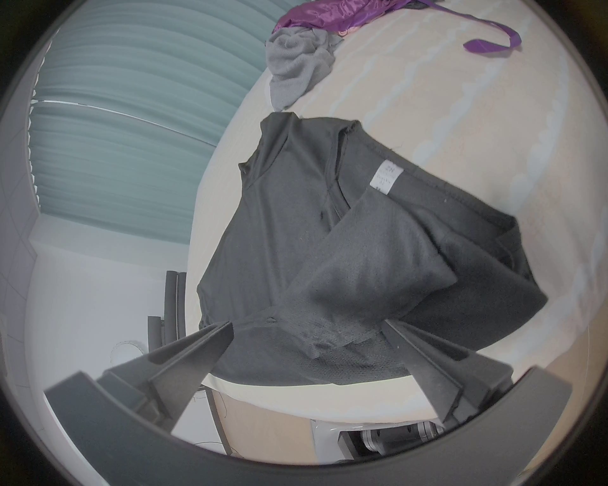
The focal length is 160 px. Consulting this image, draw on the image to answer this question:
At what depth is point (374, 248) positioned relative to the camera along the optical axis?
100 mm

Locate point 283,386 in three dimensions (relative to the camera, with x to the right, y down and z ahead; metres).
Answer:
(-0.025, 0.174, 0.160)

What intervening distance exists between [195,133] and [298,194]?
1646 mm

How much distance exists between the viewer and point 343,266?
0.112m

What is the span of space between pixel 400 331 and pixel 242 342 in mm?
246

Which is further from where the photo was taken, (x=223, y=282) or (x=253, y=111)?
(x=253, y=111)

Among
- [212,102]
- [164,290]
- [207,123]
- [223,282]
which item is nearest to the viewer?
[223,282]

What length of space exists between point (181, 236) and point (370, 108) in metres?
2.800

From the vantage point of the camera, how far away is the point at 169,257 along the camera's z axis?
6.740ft

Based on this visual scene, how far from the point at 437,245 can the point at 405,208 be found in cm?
3.3

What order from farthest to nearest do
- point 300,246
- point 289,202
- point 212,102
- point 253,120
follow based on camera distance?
point 212,102 → point 253,120 → point 289,202 → point 300,246

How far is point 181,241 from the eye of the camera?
7.371 feet

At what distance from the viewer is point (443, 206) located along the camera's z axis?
8.6 cm

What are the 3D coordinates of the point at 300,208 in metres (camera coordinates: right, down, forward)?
(-0.004, -0.039, 0.187)

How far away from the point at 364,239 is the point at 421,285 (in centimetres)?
4.7

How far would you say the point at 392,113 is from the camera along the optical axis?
4.93 inches

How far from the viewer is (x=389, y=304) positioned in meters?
0.092

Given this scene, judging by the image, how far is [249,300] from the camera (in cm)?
23.3

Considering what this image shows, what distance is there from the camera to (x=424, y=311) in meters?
0.083

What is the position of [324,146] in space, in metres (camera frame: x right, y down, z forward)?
(0.024, -0.113, 0.174)

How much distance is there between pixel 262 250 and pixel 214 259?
25.6 cm

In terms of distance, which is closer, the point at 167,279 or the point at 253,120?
the point at 253,120

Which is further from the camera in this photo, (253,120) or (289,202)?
(253,120)
